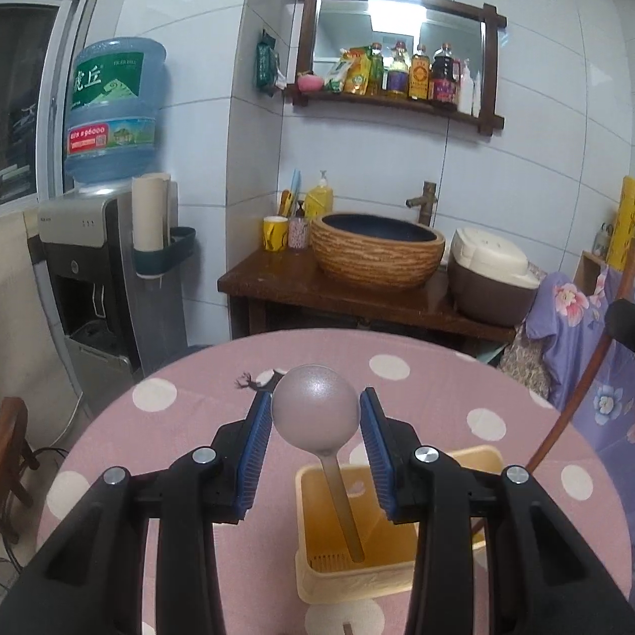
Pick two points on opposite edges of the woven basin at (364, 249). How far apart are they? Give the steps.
Physical size ≈ 34.5 cm
Opposite edges: (310, 241), (439, 262)
Size in pixels = sqrt((439 - 310)^2 + (262 - 241)^2) = 131 px
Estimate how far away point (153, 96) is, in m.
0.539
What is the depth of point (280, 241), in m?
1.009
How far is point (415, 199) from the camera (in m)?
0.892
